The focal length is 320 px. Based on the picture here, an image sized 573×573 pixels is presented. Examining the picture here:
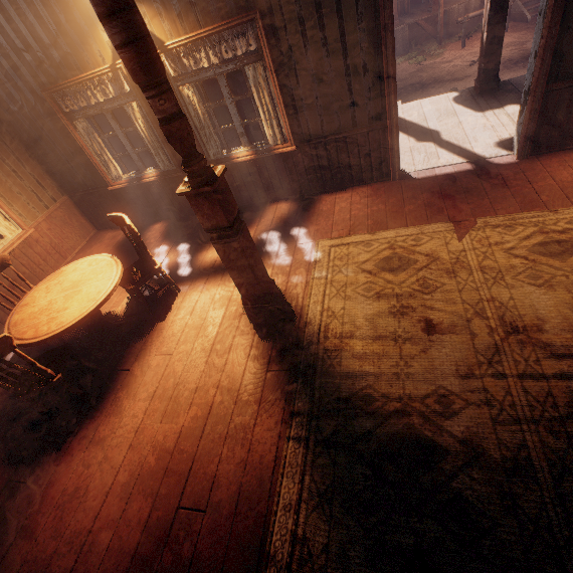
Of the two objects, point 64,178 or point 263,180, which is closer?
point 263,180

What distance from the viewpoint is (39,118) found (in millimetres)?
5259

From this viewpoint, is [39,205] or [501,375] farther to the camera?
[39,205]

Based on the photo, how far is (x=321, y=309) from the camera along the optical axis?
353 centimetres

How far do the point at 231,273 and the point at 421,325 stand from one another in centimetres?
196

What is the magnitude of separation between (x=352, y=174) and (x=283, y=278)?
2.18 metres

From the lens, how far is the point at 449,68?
10.4m

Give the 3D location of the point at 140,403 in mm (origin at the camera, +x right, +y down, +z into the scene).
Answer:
(-1530, 1224, 3375)

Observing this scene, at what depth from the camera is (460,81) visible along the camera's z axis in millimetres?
9450

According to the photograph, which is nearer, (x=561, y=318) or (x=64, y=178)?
(x=561, y=318)

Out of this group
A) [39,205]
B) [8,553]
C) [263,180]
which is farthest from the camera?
[39,205]

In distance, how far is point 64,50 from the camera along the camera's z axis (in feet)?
14.6

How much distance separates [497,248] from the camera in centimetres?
341

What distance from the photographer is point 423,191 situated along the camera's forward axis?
179 inches

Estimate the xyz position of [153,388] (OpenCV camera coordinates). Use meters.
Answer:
(-1.43, 1.09, 3.46)

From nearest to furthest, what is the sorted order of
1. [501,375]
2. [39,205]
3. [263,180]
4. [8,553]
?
[501,375], [8,553], [263,180], [39,205]

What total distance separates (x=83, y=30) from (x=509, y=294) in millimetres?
5995

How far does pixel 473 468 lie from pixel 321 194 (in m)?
4.21

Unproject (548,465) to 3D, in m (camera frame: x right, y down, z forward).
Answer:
(1.68, 1.15, 2.05)

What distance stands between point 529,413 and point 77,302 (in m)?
4.31

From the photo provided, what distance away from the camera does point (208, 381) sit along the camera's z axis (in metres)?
3.32

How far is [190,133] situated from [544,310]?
3.31m

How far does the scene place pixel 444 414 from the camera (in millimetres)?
2430
